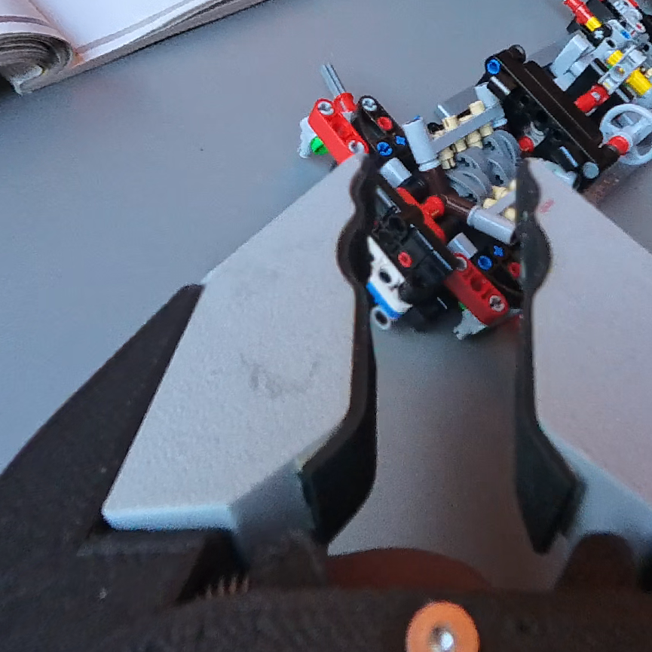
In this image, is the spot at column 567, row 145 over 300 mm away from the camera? no
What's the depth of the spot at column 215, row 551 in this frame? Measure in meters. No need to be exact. Approximately 0.07 m.
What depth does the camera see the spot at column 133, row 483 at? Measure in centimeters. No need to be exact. 8 cm or so.
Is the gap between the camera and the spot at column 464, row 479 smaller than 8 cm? no
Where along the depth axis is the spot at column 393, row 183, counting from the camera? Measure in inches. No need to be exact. About 7 in.
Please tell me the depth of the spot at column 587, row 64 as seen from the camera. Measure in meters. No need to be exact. Close to 0.25 m.
